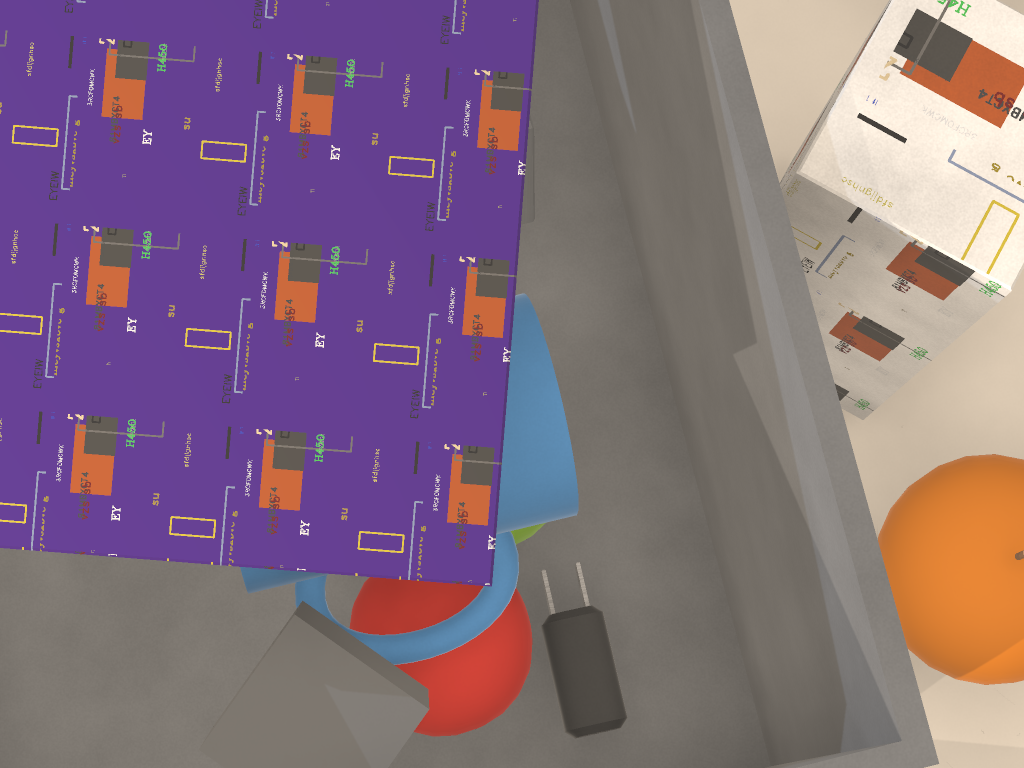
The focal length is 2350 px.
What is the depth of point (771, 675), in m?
0.81
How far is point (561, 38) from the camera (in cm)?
89.9
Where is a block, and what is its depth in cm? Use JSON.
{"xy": [318, 704], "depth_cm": 70.7}
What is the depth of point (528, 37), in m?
0.66
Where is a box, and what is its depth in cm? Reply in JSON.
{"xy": [913, 191], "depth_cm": 67.6}
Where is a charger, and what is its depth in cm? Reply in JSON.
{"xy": [582, 666], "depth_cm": 83.2}
